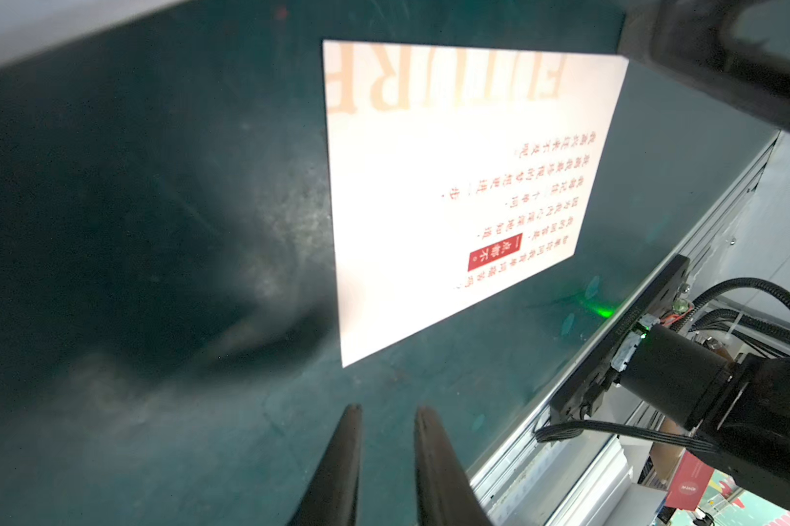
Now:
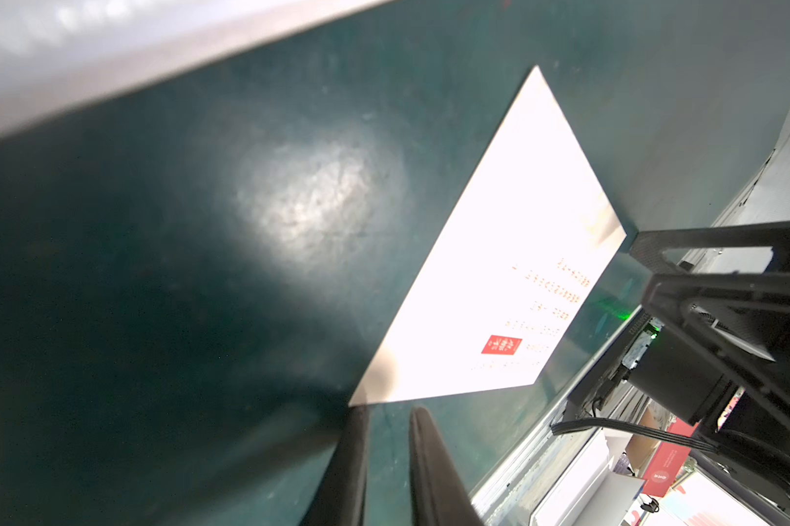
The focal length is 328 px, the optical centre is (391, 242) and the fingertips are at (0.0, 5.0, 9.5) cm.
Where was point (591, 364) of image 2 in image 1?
[572, 369]
